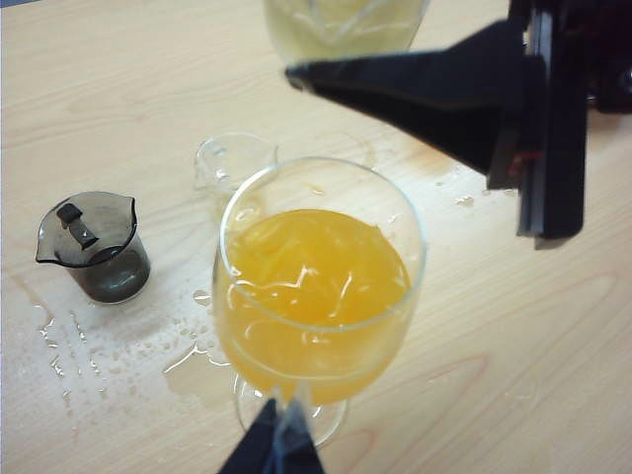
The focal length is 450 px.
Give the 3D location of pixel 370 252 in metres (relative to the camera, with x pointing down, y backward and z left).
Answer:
(0.005, -0.170, -0.018)

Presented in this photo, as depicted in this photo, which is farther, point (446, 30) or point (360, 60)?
point (446, 30)

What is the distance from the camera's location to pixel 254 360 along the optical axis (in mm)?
156

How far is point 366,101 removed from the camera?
0.158 meters

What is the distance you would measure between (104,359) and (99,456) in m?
0.061

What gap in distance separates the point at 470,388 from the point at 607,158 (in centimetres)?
30.4

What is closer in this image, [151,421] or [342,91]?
[342,91]

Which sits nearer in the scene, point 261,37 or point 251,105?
point 251,105

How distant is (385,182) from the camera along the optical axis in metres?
0.414

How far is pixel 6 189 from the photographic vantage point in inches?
14.68

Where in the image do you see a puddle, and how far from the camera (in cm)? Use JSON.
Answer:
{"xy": [194, 373], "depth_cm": 30.7}

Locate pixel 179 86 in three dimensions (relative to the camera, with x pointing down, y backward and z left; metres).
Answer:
(-0.155, -0.461, 0.149)

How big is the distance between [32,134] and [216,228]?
0.648ft

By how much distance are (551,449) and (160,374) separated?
0.269 meters

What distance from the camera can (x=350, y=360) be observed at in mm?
154

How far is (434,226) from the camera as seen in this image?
0.396 metres

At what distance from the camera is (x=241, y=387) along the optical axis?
0.999 feet

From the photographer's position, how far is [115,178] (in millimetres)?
390
